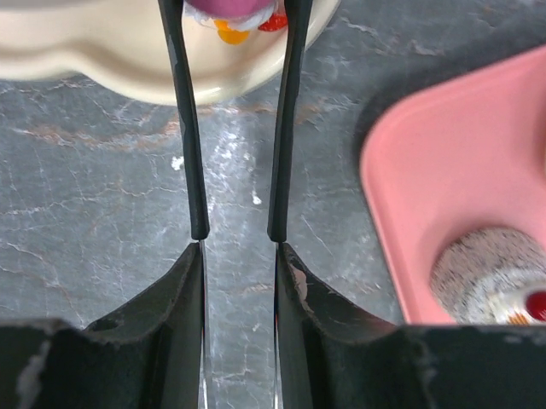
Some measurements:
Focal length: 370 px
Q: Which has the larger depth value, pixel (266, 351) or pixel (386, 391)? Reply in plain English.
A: I'd go with pixel (266, 351).
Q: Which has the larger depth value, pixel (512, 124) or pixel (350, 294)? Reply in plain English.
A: I'd go with pixel (350, 294).
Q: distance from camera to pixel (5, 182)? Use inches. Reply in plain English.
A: Pixel (5, 182) sits about 8.5 inches away.
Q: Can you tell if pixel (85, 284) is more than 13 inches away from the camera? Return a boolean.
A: False
